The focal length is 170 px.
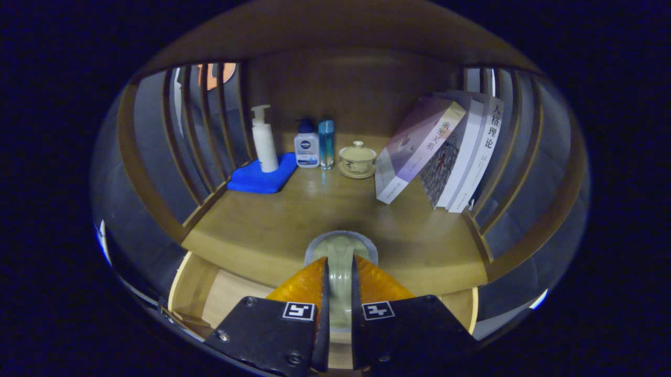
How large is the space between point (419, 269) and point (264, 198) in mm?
306

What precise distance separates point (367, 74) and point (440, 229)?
38.1cm

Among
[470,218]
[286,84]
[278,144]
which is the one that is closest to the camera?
[470,218]

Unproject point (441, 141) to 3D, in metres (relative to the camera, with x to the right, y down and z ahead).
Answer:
(0.152, -0.085, 0.211)

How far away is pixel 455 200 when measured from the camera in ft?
0.88

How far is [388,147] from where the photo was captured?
0.36 metres

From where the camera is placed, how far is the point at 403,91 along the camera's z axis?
28.7 centimetres

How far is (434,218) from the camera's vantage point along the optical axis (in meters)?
0.27

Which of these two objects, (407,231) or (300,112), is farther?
(300,112)

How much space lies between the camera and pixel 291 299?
74 mm

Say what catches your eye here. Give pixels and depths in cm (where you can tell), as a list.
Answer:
- white pump bottle (264, 141): 33.4 cm
- lidded cream tea bowl (357, 157): 33.9 cm
- slim blue bottle (326, 142): 36.6 cm
- folded blue cloth (260, 178): 33.4 cm
- countertop (272, 220): 26.7 cm
- drawer (204, 293)

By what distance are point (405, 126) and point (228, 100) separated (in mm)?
430

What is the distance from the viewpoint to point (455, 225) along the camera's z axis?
0.829 ft

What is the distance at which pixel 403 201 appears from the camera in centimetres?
31.0

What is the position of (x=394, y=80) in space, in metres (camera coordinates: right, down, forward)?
(0.116, -0.273, 0.271)

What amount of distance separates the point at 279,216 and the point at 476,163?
351 millimetres

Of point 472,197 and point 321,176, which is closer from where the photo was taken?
point 472,197

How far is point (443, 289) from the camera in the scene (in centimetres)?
15.6
